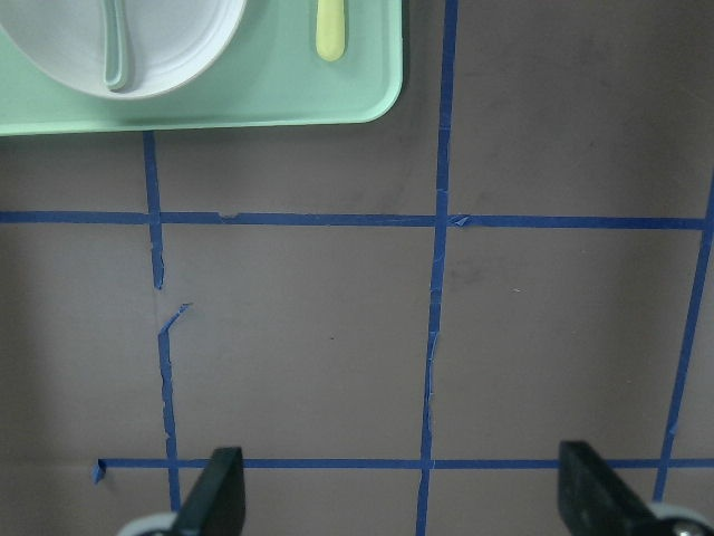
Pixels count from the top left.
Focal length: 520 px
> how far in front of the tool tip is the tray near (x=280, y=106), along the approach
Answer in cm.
approx. 26.9 cm
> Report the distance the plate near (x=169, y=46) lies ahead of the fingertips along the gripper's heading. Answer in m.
approx. 0.256 m
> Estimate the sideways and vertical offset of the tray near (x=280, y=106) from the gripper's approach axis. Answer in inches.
3.0 in left; 6.3 in up
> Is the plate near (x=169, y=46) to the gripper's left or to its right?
left
